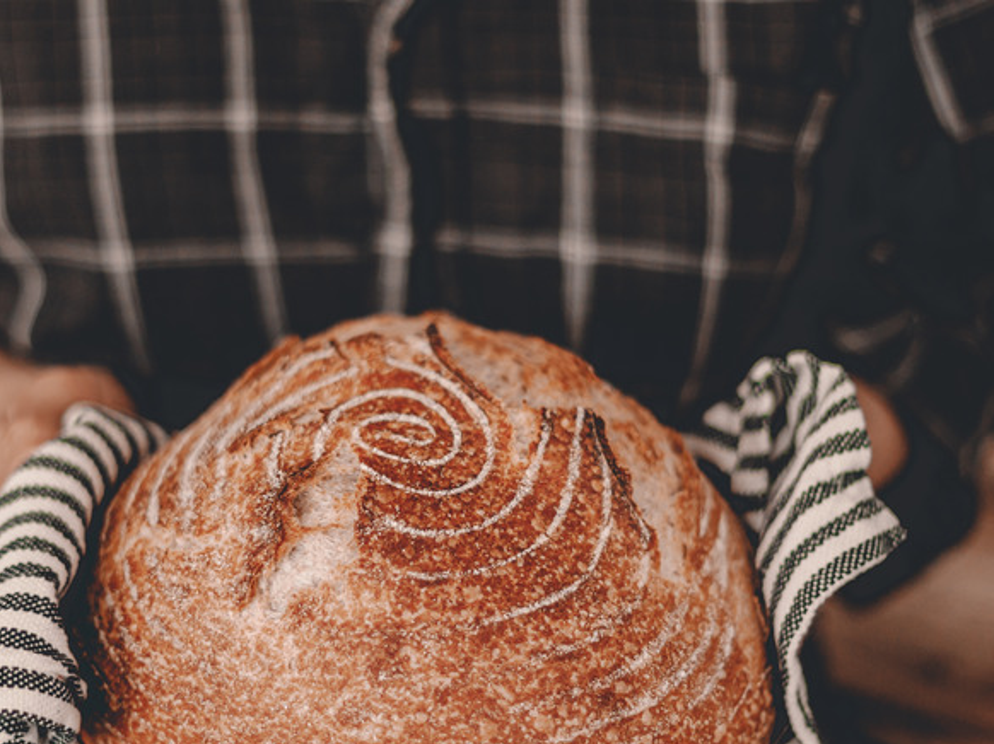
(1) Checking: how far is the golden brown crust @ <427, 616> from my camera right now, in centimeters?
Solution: 44.7 cm, roughly.
